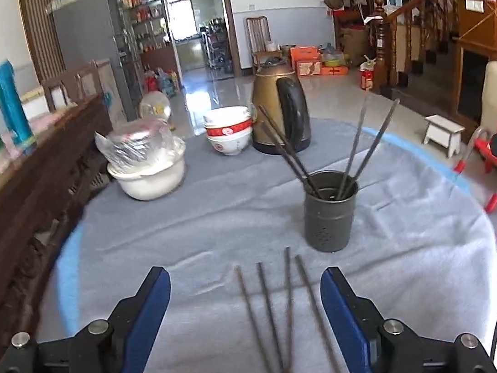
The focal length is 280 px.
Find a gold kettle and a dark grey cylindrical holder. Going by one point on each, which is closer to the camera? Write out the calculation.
Gold kettle: pixel (278, 88), depth ≈ 59.2 cm
Dark grey cylindrical holder: pixel (328, 218), depth ≈ 37.2 cm
Compare the depths: 37.2 < 59.2
Answer: dark grey cylindrical holder
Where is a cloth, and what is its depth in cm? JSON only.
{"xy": [420, 253], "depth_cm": 36.6}
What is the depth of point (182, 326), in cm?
34.0
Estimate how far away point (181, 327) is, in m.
0.34
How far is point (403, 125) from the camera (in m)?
2.16
